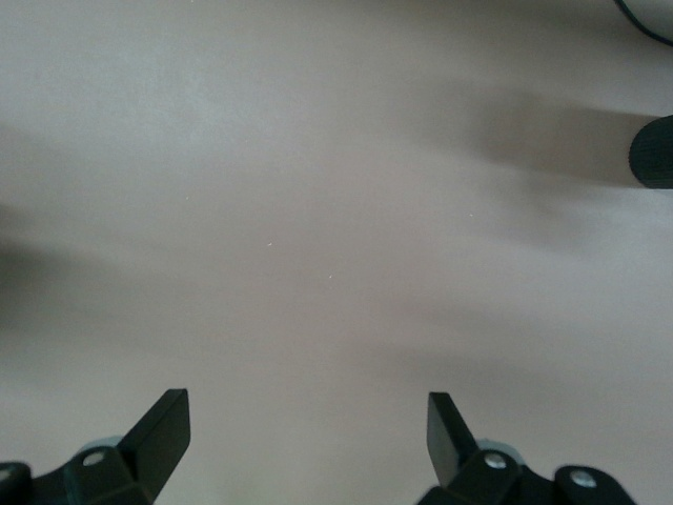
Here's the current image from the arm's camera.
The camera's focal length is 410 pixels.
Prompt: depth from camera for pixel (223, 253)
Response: About 575 millimeters.

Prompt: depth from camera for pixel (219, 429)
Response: About 619 millimeters.

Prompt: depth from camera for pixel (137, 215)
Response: About 566 millimeters.

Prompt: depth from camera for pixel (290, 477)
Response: About 631 millimeters.

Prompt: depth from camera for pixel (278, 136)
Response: About 549 millimeters.

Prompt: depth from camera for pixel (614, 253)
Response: About 573 millimeters.

